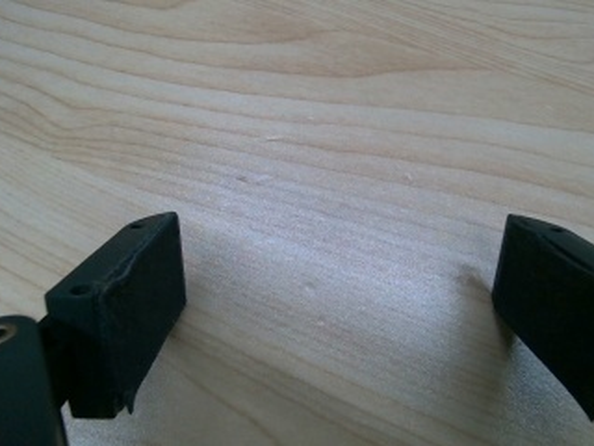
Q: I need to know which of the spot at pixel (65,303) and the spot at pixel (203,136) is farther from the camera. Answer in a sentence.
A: The spot at pixel (203,136) is further.
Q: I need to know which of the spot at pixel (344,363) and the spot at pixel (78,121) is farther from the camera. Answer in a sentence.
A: The spot at pixel (78,121) is further.
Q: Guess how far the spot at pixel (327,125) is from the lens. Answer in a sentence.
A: That's 0.126 m.
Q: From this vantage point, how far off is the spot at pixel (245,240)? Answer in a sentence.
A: Its depth is about 0.109 m.
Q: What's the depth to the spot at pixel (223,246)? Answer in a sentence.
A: That's 0.108 m.
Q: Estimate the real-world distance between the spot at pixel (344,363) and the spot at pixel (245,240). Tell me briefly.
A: Around 0.040 m, point to point.
